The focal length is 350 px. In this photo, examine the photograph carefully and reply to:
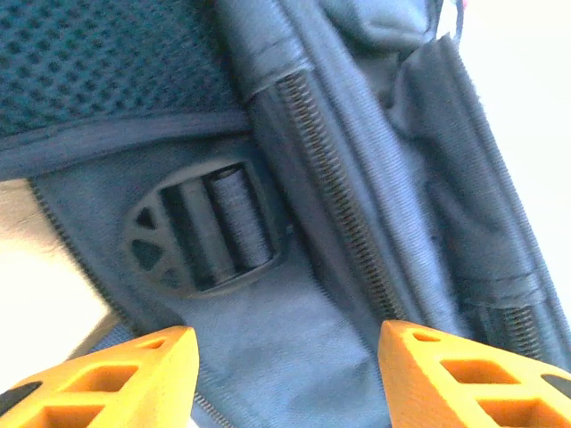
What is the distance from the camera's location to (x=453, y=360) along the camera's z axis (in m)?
0.071

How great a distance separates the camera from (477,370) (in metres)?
0.071

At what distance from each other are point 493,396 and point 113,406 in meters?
0.063

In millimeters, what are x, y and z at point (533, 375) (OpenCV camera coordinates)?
(45, 29, 62)

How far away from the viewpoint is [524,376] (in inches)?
2.44

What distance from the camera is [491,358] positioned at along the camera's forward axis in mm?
69

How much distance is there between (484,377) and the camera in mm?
71

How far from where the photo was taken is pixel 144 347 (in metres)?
0.079

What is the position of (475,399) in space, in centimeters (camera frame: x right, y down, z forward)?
(3.2, 3.1, 5.7)

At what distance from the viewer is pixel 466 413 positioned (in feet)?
0.175

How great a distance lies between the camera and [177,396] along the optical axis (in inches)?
3.11

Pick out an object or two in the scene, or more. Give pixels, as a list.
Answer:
- strap buckle (203, 227)
